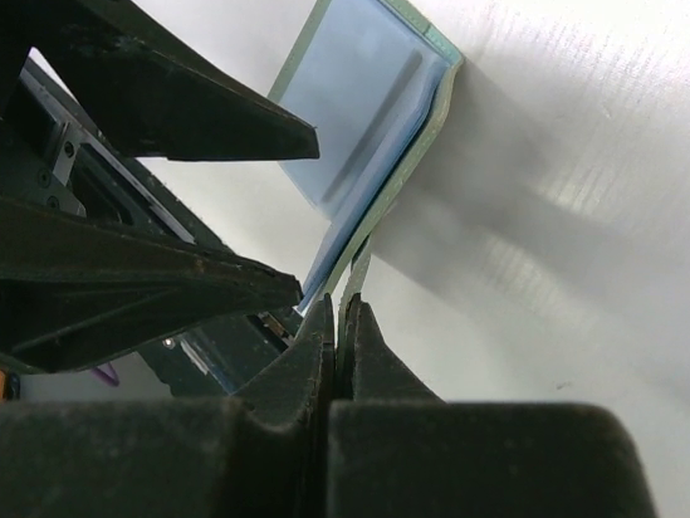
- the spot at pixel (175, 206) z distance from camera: 14 in
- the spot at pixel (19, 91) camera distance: 6 in
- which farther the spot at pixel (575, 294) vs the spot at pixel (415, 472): the spot at pixel (575, 294)
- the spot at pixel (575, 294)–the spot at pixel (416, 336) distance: 3 in
